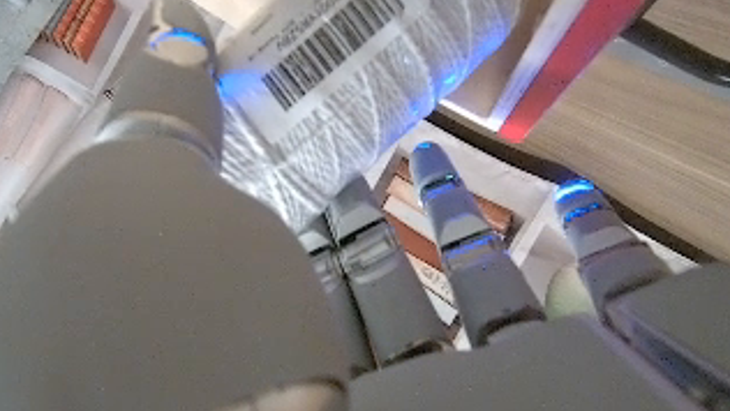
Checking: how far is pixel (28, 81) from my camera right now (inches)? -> Looks like 29 inches.
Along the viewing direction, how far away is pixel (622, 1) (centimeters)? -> Roughly 11 centimeters.
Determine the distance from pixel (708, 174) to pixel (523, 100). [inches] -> The distance is about 9 inches.
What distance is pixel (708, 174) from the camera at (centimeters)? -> Around 35 centimeters.
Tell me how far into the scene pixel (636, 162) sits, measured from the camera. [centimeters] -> Somewhere near 40 centimeters.
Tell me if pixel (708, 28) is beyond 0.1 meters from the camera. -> Yep.
